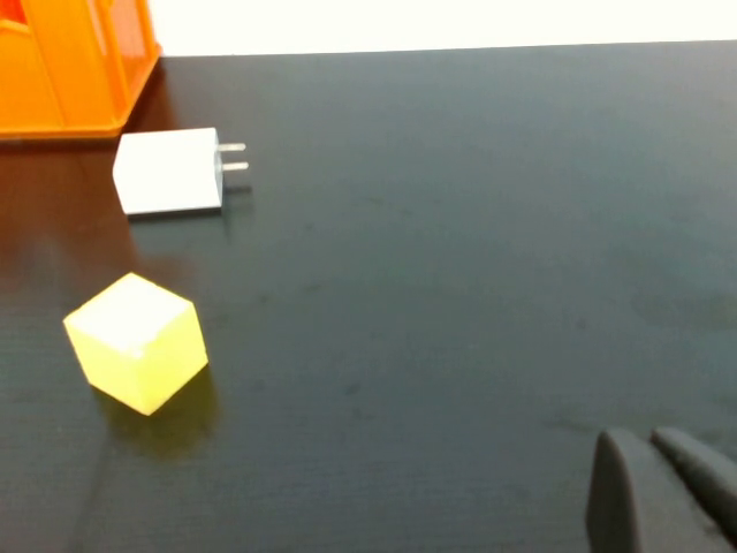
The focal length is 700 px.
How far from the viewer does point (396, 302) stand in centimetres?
33.2

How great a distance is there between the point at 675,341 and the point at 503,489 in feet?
0.377

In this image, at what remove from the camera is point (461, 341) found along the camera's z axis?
0.312 meters

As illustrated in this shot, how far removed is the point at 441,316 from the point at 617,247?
0.108m

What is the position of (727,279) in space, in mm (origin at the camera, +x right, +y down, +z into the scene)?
(176, -6, 344)

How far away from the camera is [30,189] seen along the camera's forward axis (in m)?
0.407

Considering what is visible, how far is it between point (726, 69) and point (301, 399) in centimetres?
43.1

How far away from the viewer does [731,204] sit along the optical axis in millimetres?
391

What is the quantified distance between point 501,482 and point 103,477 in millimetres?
147

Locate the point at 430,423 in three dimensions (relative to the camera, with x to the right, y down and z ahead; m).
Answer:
(0.025, 0.053, 0.278)

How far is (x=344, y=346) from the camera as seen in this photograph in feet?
1.020

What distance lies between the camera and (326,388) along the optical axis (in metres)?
0.292

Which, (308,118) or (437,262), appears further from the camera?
(308,118)

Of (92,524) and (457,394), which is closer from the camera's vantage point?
(92,524)

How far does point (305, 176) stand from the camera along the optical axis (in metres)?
0.416

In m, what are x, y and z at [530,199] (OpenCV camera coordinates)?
(0.093, -0.052, 0.396)

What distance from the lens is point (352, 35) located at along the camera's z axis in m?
0.557

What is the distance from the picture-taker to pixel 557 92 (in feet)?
1.624

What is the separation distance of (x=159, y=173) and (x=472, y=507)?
0.236m

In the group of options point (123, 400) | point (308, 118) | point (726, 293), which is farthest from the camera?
point (308, 118)

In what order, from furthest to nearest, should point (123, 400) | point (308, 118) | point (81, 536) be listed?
1. point (308, 118)
2. point (123, 400)
3. point (81, 536)

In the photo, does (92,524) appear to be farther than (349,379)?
No

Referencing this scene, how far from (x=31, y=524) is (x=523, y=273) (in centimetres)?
23.8
